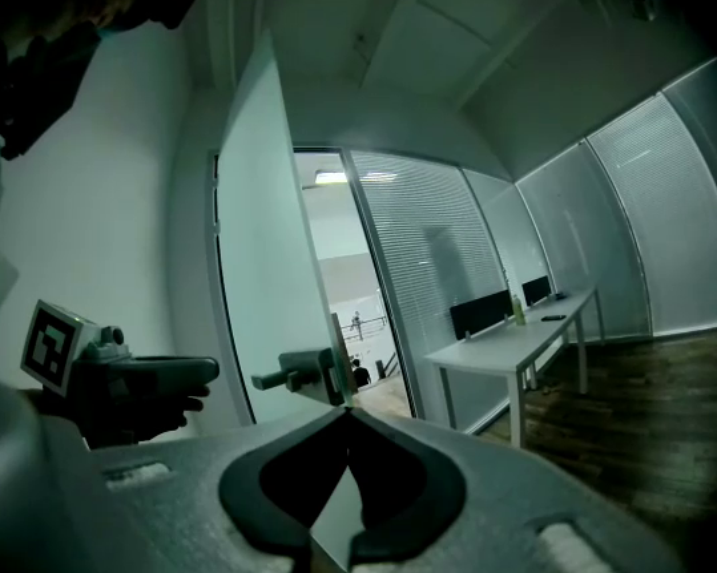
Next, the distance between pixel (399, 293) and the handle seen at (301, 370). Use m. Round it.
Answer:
1.02
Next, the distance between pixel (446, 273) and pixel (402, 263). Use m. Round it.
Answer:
0.37
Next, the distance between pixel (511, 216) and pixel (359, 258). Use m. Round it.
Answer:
1.98
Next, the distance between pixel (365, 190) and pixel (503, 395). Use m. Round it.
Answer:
1.95
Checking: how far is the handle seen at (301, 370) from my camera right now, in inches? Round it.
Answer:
10
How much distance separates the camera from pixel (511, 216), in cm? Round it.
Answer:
196
